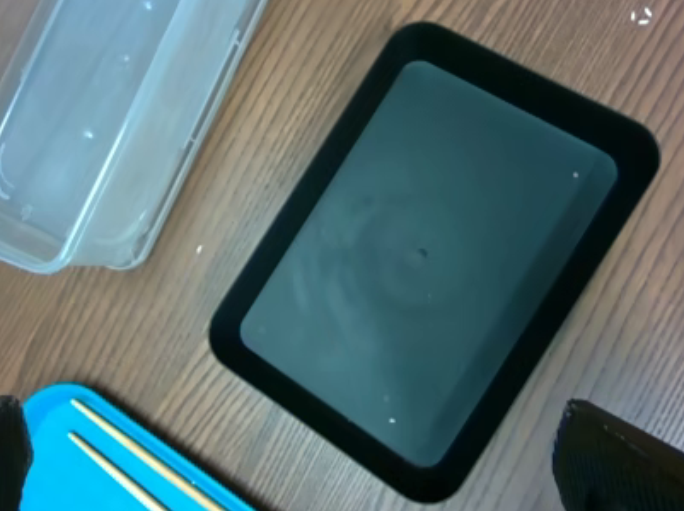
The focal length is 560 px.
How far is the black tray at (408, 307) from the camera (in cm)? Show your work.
Actual size ≈ 28.0 cm
Opposite edges: (317, 432), (540, 77)
Size in the image = sqrt((540 - 317)^2 + (432 - 77)^2) = 419 px
Depth = focal length * actual size / size in the image = 560 * 28.0 / 419 = 37.4 cm
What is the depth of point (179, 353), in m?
0.41
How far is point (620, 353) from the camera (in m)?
0.35
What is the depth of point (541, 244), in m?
0.37
